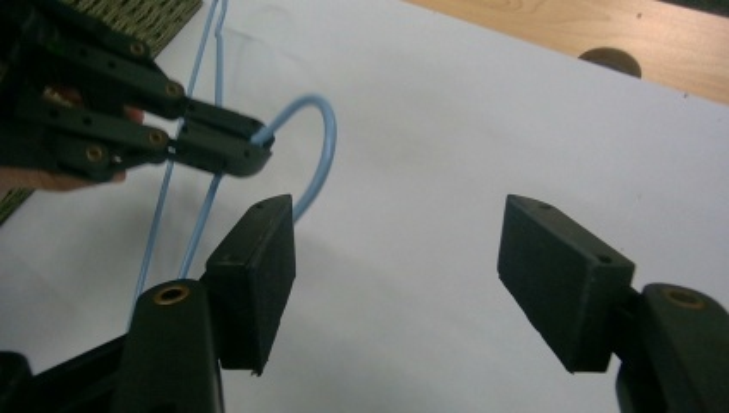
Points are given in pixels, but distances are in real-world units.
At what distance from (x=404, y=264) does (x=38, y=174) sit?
0.202m

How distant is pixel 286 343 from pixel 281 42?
0.864ft

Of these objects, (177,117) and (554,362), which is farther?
(554,362)

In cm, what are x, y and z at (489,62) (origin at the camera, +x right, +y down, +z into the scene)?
(10.2, -11.6, 30.2)

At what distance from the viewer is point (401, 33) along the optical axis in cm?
32.7

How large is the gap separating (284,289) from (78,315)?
29.2 cm

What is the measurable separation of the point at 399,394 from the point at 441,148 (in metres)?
0.172

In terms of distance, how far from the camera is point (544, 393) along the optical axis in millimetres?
217

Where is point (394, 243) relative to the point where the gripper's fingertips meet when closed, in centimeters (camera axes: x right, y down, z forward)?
(1.3, 2.0, 15.1)

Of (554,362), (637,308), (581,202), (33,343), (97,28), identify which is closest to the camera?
(637,308)

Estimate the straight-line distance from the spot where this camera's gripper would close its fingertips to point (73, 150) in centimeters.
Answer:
13.0

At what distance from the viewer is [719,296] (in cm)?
22.0

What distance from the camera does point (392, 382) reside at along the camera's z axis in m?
0.233

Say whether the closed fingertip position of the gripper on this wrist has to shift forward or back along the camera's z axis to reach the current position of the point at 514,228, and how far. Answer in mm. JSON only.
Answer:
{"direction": "back", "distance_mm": 21}

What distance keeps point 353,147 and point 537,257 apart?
22.5 cm

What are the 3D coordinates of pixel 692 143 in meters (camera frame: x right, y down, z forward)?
(0.224, -0.043, 0.253)

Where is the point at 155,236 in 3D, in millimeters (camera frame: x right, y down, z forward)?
(-167, 24, 298)

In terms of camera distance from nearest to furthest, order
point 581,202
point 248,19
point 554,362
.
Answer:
point 554,362, point 581,202, point 248,19

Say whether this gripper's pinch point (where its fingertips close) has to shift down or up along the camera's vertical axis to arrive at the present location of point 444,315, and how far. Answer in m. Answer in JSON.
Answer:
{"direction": "down", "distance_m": 0.064}

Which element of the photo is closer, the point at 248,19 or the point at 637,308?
the point at 637,308

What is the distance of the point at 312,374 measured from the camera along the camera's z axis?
0.243m

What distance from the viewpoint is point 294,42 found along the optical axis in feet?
1.126

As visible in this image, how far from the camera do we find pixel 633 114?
0.267m

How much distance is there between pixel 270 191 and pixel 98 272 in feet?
0.500

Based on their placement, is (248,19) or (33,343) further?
(248,19)

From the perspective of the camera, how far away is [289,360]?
24.8 centimetres

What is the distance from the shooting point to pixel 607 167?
10.09 inches
